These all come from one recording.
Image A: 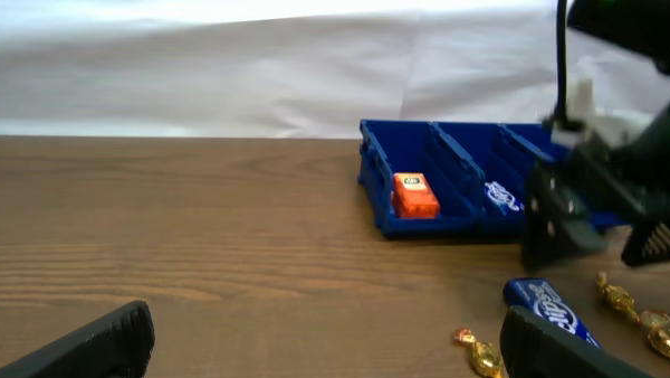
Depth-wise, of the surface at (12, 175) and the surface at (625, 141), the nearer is the surface at (625, 141).
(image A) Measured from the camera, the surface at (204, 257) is 35.6cm away.
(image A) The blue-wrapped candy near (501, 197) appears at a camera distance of 44.5cm.
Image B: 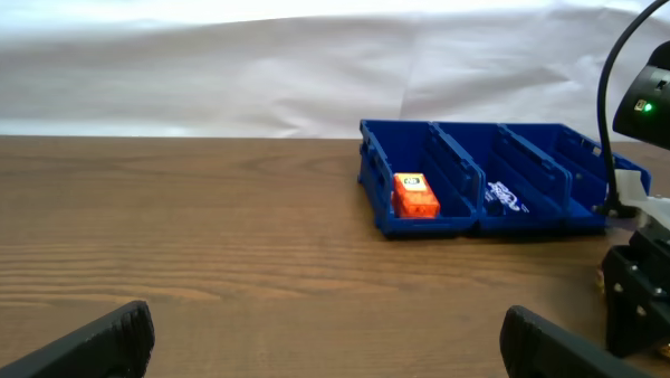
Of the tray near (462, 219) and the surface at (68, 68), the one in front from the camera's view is the tray near (462, 219).
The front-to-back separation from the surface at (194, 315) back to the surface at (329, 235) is 10.8cm.
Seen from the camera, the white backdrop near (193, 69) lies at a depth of 54.4cm.
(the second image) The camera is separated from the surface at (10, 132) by 55.8cm.
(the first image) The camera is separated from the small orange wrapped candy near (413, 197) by 39.9cm.
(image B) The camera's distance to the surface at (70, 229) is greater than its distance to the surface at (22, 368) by 31.3cm.
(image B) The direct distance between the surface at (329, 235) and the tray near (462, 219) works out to 14.4cm.
